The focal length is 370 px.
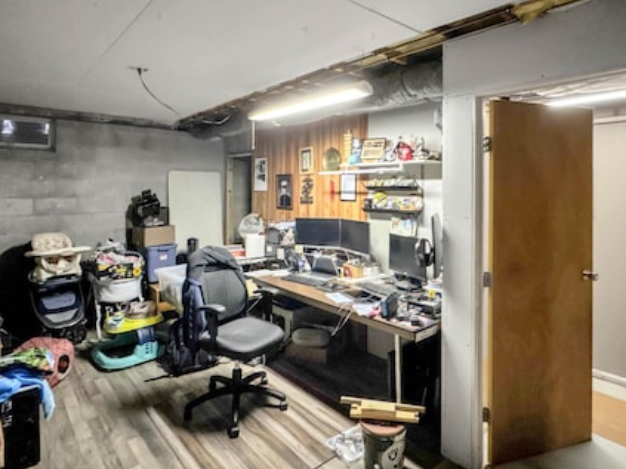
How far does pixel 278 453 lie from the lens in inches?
96.5

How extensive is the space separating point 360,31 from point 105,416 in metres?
3.09

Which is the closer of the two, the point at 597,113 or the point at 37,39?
the point at 37,39

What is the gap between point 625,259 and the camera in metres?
3.10

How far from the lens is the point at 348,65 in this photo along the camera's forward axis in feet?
8.67

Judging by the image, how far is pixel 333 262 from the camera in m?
3.63

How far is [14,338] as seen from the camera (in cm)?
418

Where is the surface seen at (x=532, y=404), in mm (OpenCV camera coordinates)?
(1343, 1012, 2413)

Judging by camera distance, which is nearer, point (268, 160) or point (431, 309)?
point (431, 309)

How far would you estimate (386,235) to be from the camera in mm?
3652

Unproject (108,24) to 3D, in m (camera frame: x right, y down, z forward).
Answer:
(-1.11, -1.15, 1.92)

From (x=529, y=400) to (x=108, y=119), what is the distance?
5.06m

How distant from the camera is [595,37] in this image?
1.59m

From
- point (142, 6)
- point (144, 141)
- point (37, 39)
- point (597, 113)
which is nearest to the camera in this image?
point (142, 6)

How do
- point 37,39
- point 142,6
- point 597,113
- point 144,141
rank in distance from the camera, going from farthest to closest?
point 144,141 > point 597,113 > point 37,39 > point 142,6

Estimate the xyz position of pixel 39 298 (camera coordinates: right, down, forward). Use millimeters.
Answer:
(-2739, 596, 3909)

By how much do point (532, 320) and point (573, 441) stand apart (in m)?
0.90

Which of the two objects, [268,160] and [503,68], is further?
[268,160]

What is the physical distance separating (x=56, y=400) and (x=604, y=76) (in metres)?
4.10

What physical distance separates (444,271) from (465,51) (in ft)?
4.34

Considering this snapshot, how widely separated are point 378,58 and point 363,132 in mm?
1263

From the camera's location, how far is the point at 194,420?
9.12 feet

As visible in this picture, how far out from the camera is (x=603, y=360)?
329 centimetres
